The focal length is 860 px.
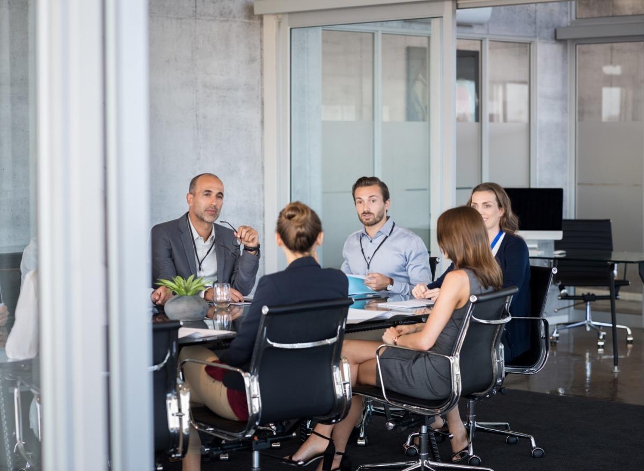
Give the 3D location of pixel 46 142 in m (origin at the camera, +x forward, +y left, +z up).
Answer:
(2.12, 0.68, 0.23)

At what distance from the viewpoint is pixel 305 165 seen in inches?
289

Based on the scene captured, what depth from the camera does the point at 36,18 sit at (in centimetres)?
216

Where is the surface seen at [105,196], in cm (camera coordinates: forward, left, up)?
(210, 53, 9)

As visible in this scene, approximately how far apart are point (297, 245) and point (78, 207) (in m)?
1.59

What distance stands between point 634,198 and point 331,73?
3961 millimetres

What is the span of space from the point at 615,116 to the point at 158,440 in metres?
7.45

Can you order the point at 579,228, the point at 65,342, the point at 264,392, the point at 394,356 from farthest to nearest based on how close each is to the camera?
1. the point at 579,228
2. the point at 394,356
3. the point at 264,392
4. the point at 65,342

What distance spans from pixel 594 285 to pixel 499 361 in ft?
14.2

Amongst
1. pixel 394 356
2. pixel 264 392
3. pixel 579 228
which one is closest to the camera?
pixel 264 392

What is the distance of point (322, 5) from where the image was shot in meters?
6.95

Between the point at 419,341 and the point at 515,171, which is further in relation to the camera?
the point at 515,171

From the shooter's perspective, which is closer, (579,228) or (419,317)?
(419,317)

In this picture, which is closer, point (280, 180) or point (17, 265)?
point (17, 265)

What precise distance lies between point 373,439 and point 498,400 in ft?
4.39

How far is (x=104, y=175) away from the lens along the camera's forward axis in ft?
6.89

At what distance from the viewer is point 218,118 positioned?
7.31m

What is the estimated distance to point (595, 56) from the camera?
919cm

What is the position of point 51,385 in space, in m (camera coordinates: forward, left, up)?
(2.09, 0.66, -0.37)

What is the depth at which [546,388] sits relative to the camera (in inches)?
249

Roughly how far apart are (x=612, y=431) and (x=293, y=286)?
8.88 ft

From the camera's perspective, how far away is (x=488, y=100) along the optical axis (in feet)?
29.7

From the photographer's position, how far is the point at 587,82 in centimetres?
925
